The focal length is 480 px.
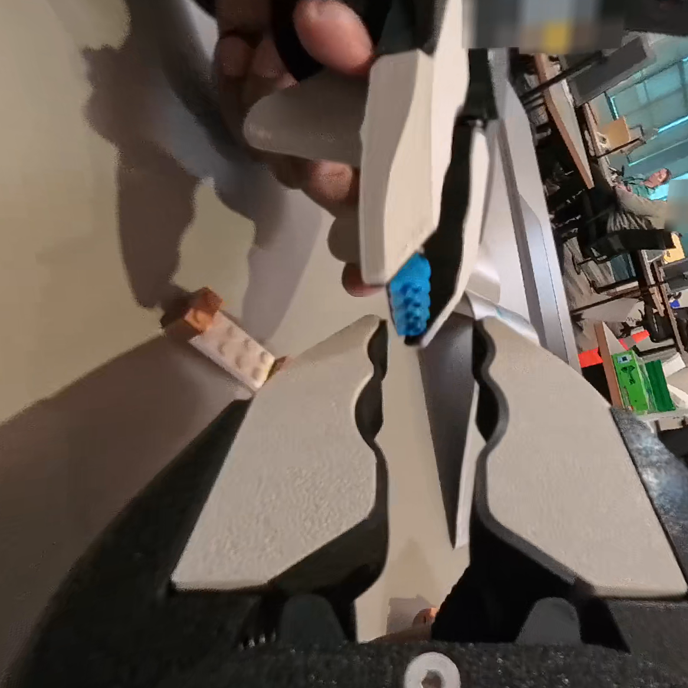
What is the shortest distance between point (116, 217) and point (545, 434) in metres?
0.16

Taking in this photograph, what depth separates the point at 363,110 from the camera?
0.423ft

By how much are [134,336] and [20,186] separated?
5.1 cm

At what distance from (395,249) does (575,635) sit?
0.09m

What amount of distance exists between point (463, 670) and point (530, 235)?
2.062 ft

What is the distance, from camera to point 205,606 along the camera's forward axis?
6.4 centimetres

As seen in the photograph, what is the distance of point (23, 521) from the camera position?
13.4 cm

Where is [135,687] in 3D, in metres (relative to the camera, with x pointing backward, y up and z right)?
(-0.057, -0.038, -0.022)

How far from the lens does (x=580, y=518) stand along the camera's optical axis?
67mm

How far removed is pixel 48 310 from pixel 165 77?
4.46 inches

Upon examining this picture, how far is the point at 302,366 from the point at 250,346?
88 mm

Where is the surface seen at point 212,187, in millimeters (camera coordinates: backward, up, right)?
(-211, 64, -50)

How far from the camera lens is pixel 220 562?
6.9 cm

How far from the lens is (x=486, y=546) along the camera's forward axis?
2.72 inches

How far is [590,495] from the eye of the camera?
0.07 metres

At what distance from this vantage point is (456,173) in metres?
0.16

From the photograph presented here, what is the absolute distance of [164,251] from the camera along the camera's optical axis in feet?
0.61

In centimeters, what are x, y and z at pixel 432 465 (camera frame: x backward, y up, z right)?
(-27.5, -7.2, 5.5)
